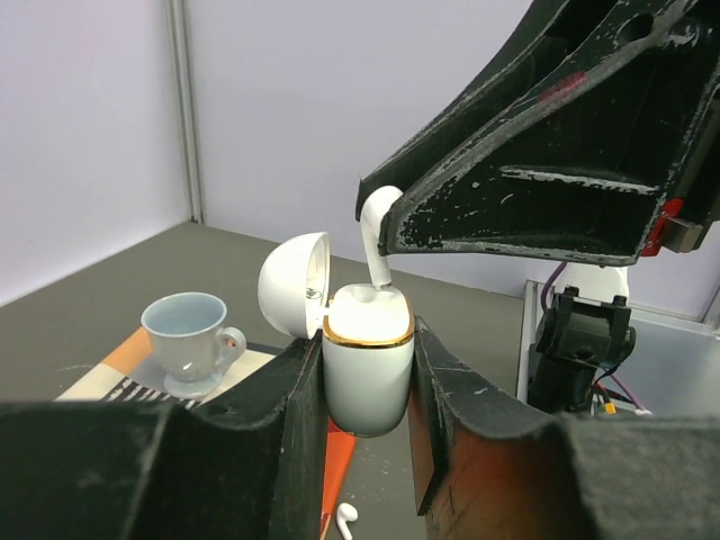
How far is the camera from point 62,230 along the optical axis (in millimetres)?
712

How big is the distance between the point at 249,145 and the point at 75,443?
3.036ft

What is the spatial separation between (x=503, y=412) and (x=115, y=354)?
0.557 m

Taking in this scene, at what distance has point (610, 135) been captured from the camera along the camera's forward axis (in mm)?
126

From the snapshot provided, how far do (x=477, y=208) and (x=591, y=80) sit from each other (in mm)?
42

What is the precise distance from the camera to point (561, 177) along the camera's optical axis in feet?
0.399

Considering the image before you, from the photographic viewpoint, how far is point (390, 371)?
0.336ft

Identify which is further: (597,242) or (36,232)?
(36,232)

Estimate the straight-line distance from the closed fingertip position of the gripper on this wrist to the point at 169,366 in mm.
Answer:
387

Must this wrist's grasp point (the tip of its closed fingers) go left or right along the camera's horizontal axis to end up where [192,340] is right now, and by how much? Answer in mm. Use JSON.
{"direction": "left", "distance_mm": 177}

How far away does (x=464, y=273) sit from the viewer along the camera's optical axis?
2.748ft

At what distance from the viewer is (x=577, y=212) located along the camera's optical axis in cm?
13.6

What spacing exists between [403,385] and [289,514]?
4.0 centimetres

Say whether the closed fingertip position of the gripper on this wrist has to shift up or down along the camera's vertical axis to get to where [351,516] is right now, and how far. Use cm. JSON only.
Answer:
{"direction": "down", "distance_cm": 19.3}

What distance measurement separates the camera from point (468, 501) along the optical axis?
0.061 m

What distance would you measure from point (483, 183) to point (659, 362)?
651 mm

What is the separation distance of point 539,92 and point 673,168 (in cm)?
4.3

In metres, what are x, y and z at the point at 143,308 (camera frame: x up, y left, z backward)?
(-0.056, 0.328, -0.644)

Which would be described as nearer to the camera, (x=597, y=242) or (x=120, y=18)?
(x=597, y=242)

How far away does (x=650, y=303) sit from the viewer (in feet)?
2.442

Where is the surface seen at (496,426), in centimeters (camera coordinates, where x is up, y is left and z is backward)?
(-1.4, -1.2, -4.0)

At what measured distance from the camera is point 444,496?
67 mm

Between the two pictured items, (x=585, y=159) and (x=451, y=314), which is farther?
(x=451, y=314)

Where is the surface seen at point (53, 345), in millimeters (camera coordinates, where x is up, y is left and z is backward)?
(-96, 398, -554)

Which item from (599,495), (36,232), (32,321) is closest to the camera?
(599,495)

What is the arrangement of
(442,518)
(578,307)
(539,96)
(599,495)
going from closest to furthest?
(599,495)
(442,518)
(539,96)
(578,307)

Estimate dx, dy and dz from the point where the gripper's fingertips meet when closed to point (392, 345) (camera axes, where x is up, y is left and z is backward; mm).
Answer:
(2, -5, 47)
